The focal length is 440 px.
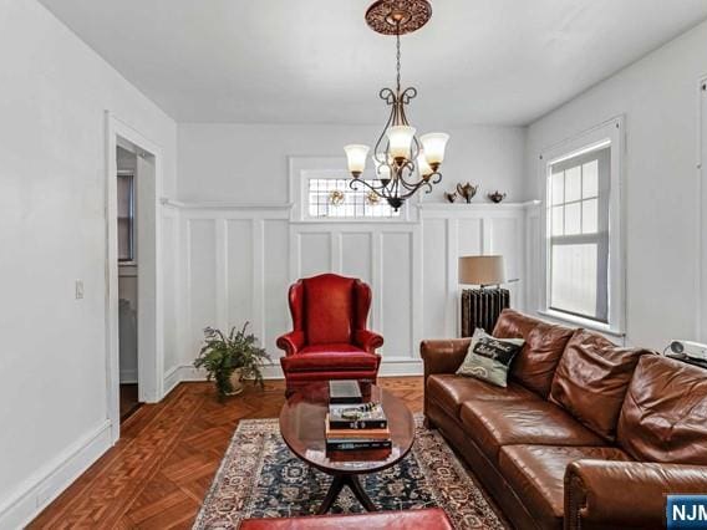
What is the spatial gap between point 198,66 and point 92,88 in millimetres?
749

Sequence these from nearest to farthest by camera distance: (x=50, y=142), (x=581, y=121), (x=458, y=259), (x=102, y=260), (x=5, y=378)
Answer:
(x=5, y=378)
(x=50, y=142)
(x=102, y=260)
(x=581, y=121)
(x=458, y=259)

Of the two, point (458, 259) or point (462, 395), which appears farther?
point (458, 259)

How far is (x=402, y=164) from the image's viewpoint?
8.07 ft

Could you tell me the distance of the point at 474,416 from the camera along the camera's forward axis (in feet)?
8.11

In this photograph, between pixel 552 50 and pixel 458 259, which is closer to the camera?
pixel 552 50

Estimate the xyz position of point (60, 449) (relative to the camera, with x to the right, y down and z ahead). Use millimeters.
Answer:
(-1732, 1091, 2542)

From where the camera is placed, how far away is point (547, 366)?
2.84 metres

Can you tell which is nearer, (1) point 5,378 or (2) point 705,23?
(1) point 5,378

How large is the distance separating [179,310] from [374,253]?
2.15 m

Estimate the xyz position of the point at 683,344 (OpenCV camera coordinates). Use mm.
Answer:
(2055, 492, 2771)

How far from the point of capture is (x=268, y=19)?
261 centimetres

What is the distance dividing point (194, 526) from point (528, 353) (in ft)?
7.47

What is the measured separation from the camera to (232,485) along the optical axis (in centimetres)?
252

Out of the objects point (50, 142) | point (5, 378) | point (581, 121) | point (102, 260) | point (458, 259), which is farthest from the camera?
point (458, 259)

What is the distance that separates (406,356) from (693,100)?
10.9ft

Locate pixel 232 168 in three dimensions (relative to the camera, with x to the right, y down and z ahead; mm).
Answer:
(-1332, -1057, 4763)

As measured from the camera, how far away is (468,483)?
8.34ft

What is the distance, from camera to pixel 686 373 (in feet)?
6.47

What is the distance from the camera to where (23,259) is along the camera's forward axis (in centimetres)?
223

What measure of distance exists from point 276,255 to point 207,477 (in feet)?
8.22

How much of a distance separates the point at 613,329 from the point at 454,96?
242 centimetres

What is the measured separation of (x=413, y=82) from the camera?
3681 mm
